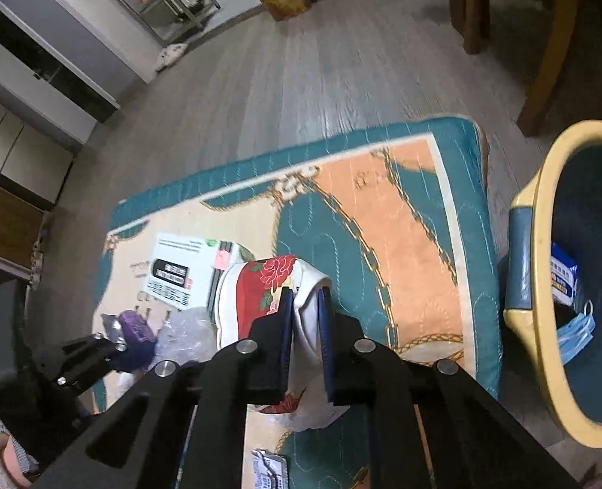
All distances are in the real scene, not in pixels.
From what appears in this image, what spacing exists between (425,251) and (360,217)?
0.185 ft

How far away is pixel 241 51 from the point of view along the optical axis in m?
0.895

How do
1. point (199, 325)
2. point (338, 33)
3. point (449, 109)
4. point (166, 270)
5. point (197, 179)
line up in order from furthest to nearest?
point (338, 33) > point (449, 109) > point (197, 179) > point (166, 270) > point (199, 325)

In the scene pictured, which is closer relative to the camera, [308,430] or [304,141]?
[308,430]

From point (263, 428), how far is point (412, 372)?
0.167m

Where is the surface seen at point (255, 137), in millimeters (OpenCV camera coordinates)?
(-118, -276, 634)

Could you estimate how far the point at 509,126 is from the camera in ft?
1.207

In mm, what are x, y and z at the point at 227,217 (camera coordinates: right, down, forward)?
(-74, -27, 256)

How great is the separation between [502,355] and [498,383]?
2.0 cm

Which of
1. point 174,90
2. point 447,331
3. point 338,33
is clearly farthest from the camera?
point 174,90

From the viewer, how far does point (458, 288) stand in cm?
15.0

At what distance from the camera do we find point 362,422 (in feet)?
0.492

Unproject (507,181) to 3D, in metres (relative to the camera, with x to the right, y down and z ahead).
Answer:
(0.365, -0.108, 0.351)

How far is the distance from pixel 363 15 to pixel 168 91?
3.306ft

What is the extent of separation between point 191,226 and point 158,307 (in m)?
0.101

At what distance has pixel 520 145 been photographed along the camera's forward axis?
1.153 feet

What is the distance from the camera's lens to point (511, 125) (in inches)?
14.47

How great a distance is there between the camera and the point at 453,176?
17.1 cm

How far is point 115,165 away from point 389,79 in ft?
4.205

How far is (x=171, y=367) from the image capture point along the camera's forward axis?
67 millimetres

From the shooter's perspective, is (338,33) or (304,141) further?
(338,33)

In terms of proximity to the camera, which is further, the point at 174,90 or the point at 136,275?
the point at 174,90

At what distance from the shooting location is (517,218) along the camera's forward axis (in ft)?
0.414
